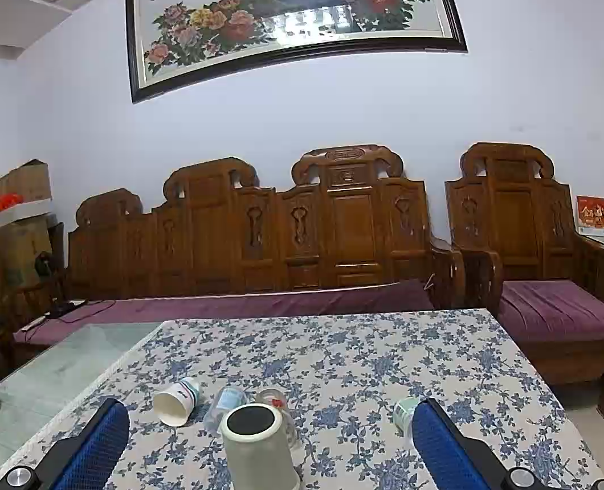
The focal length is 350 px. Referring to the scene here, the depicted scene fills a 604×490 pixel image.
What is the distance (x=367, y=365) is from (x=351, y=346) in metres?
0.098

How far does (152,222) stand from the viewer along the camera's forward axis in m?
1.827

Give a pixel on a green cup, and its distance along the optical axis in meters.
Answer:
(404,415), 0.449 meters

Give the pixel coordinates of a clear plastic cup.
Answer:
(225, 404)

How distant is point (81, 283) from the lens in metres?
1.914

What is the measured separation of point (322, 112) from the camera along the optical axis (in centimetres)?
163.6

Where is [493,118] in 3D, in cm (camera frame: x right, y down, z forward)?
(94.6, -66.0, 147.6)

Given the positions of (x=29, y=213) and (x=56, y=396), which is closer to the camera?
(x=56, y=396)

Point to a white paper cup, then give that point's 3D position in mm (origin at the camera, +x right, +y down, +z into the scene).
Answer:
[176, 402], at (-211, 260, 520)

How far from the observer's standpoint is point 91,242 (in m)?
1.910

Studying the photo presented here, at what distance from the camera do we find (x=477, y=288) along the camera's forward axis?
1093 millimetres

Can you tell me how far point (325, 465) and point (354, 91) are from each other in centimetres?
159.7

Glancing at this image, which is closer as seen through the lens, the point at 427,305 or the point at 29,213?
the point at 427,305

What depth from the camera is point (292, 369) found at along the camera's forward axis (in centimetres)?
69.7

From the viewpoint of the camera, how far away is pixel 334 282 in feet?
5.287

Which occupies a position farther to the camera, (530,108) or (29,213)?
(29,213)

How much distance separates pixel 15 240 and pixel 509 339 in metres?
2.404

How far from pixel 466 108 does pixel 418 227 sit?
0.662 m

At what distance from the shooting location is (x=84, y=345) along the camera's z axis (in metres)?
0.923

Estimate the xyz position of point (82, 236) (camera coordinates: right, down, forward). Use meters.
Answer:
(-1.379, -0.105, 1.926)
